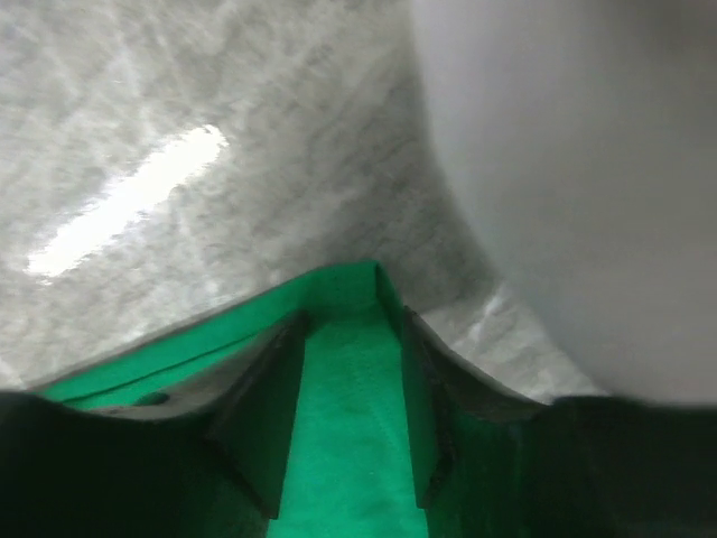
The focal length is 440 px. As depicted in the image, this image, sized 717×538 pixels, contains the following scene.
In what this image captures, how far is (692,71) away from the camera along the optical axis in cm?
13.0

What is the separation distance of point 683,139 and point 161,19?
15.9 cm

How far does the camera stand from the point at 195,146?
0.419 feet

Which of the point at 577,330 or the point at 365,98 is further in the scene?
the point at 577,330

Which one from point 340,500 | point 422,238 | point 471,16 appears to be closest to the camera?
point 471,16

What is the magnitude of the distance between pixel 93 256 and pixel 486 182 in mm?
127

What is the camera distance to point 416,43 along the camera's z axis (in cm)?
12.2

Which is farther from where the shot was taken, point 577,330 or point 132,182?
point 577,330

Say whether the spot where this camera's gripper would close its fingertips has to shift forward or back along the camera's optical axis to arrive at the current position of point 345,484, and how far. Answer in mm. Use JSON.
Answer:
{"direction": "forward", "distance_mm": 35}

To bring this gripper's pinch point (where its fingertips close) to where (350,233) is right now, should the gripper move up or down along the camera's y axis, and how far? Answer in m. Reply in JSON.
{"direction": "up", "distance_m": 0.029}

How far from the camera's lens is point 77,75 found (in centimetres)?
11.8

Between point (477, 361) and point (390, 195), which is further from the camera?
point (477, 361)

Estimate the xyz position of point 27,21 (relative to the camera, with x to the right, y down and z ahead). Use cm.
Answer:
(-8.8, -6.3, 11.3)

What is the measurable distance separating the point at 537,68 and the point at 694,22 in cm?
4.6

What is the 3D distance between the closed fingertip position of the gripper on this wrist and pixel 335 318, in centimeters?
0.6

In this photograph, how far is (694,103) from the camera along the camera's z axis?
0.134 meters

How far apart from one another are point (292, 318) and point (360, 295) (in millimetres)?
26

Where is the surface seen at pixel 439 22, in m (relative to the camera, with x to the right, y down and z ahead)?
(0.020, -0.067, 0.120)

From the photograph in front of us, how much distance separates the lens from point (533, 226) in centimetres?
14.6

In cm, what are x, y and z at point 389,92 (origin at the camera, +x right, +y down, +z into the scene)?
(0.6, -5.0, 12.7)

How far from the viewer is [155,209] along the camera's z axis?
134 mm

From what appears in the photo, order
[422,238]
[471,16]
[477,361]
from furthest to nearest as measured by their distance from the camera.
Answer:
[477,361] > [422,238] > [471,16]

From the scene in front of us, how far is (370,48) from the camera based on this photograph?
12.2 cm

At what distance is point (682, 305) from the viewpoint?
162 mm

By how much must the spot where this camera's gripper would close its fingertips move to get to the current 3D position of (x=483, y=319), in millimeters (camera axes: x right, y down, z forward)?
(47, 1, 10)

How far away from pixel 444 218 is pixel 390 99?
0.040 meters

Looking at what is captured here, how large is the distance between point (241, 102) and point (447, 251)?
78mm
